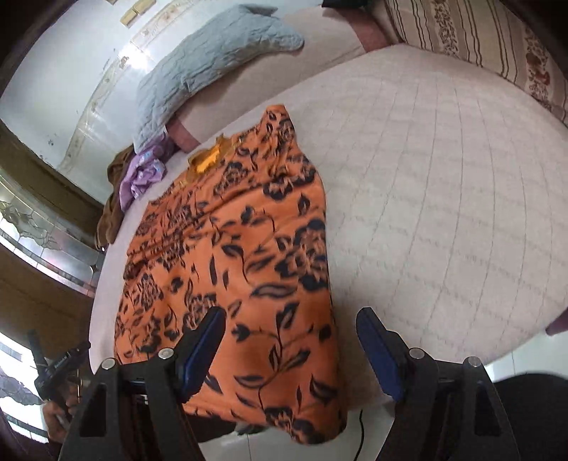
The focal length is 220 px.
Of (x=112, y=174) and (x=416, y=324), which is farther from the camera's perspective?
(x=112, y=174)

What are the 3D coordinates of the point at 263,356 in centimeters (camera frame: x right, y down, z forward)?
(-2.1, 9.1, 16.9)

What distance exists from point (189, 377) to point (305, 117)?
39.6cm

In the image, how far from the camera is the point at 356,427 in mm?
116

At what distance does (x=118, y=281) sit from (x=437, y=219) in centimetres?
70.6

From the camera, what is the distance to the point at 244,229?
0.243m

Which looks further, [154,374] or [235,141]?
[235,141]

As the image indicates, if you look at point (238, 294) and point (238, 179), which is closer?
point (238, 294)

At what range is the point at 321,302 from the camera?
0.160 m

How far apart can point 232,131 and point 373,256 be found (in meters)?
0.513

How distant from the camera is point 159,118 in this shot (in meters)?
0.507

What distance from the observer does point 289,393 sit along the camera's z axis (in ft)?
0.472

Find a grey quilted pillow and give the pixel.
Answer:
(209, 53)

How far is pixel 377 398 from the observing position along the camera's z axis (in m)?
0.120

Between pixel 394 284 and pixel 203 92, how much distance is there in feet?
2.310

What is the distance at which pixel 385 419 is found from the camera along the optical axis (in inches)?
4.27

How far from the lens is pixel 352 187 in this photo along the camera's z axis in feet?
0.695

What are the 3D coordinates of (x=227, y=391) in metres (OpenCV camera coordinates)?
(-0.059, 0.137, 0.173)
